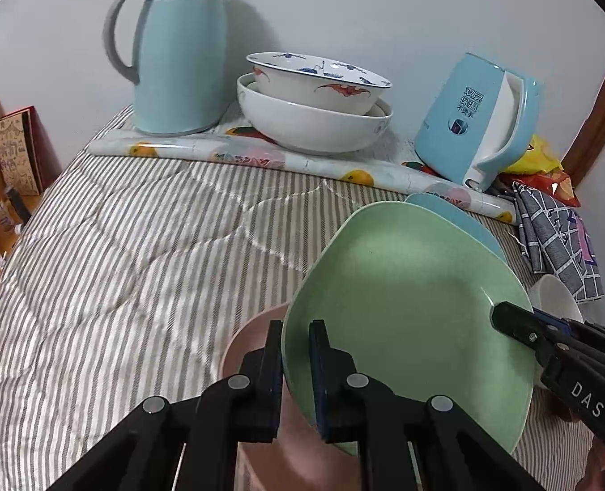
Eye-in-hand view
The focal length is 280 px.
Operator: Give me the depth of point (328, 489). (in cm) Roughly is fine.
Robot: The depth is 12 cm.
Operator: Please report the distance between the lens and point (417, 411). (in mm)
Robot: Approximately 67 mm.
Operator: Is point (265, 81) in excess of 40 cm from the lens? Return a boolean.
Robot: false
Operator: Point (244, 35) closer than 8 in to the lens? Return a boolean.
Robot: false
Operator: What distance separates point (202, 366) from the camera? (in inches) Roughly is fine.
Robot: 6 in or so.
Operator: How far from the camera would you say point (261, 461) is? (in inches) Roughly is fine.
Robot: Approximately 5 in.
